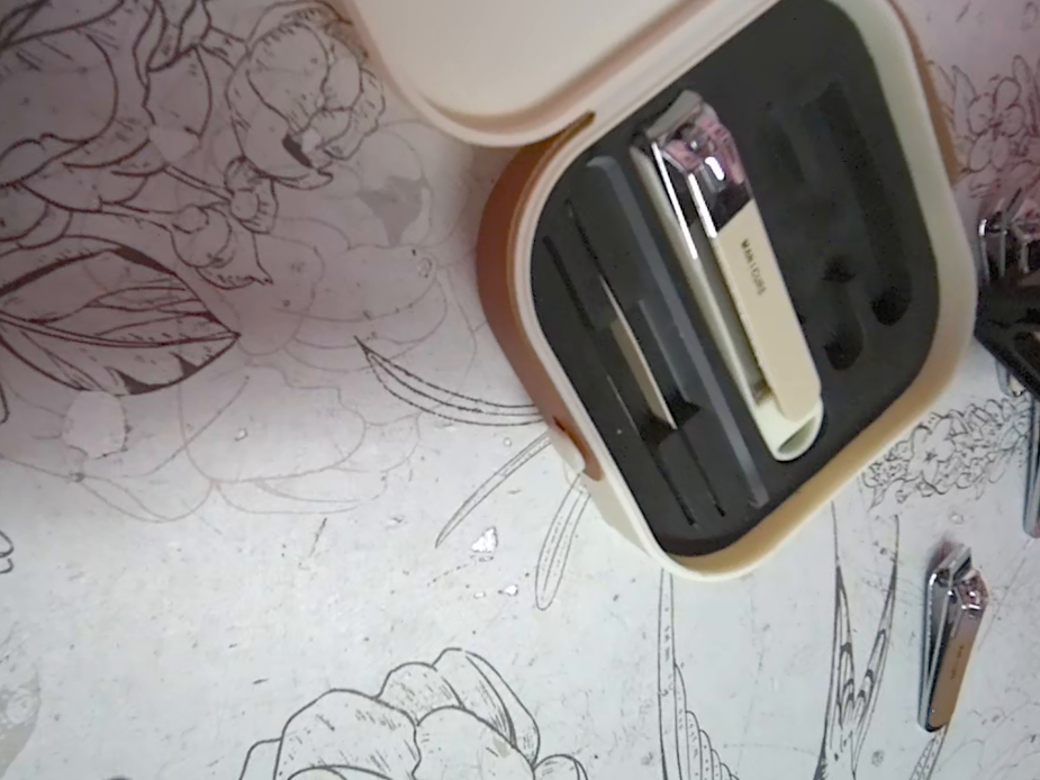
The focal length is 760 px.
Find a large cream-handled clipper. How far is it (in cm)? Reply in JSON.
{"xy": [685, 148], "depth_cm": 15.7}
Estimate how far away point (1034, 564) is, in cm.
24.6
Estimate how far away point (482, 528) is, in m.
0.178
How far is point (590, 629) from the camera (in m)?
0.194
